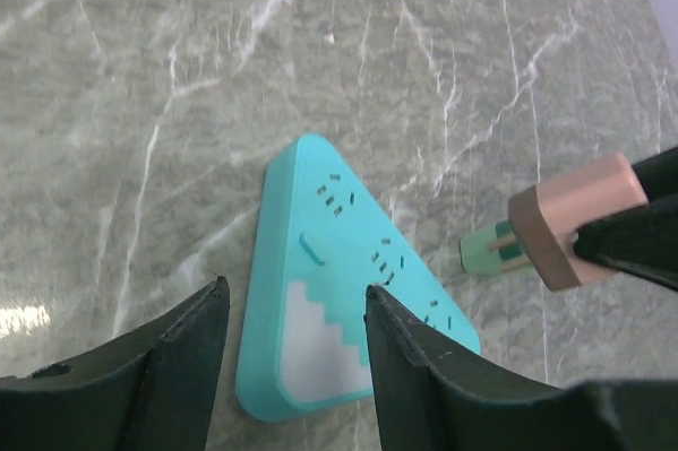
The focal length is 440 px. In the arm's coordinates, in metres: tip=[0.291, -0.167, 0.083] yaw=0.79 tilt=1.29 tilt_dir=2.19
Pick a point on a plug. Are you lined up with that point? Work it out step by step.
Plug: pixel (575, 220)
Spot straight below the gripper: (254, 311)
Gap right in the picture ≈ 0.092 m
Gap up in the picture ≈ 0.031 m
Picture right, in the arm's axes = (cos(yaw), sin(yaw)) = (cos(0.79), sin(0.79)) = (0.704, 0.710)
Picture up, in the arm's axes = (-sin(yaw), cos(yaw)) = (-0.710, 0.704)
Move = gap right × picture right + gap up × picture up = 0.092 × (0.704, 0.710) + 0.031 × (-0.710, 0.704) = (0.043, 0.087) m
New position = tip + move = (0.291, -0.167) + (0.043, 0.087) = (0.334, -0.080) m
Distance to move = √(0.043² + 0.087²) = 0.097 m
Lined up (within 0.02 m)? 0.097 ≥ 0.02, so no
